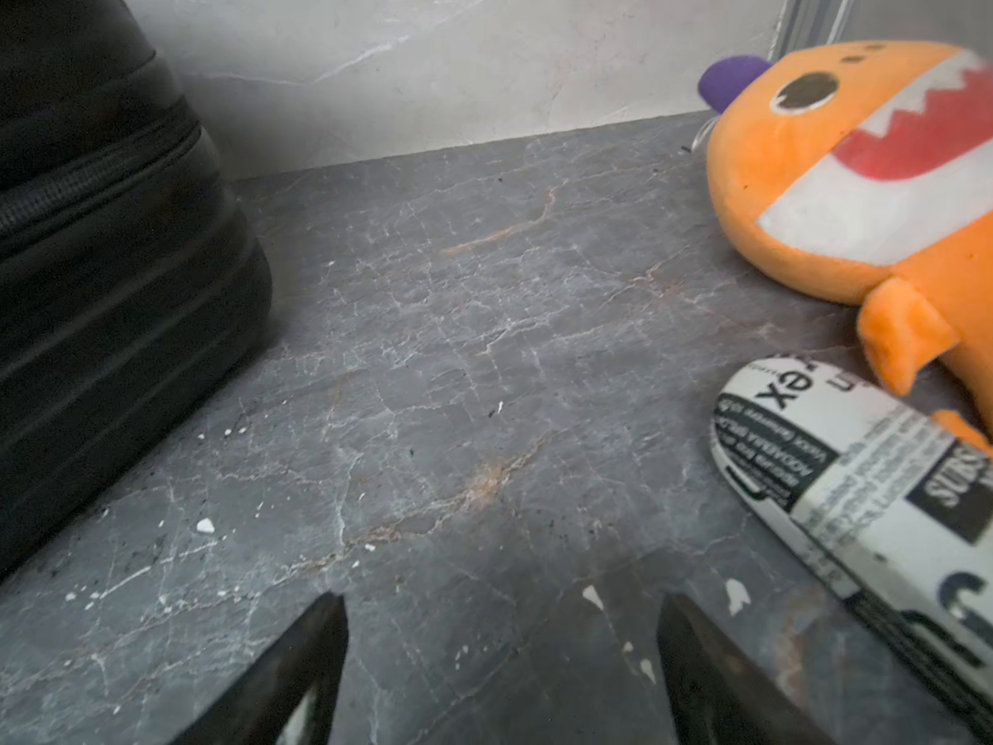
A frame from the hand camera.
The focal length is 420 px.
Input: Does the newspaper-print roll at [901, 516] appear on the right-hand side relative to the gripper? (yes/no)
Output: yes
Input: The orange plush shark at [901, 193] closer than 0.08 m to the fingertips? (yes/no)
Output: no
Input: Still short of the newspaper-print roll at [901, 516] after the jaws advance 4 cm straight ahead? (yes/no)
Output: no
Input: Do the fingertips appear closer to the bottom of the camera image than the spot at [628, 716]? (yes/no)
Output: no
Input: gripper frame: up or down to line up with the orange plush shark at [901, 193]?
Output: up
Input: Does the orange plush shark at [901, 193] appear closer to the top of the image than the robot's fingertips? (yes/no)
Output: yes
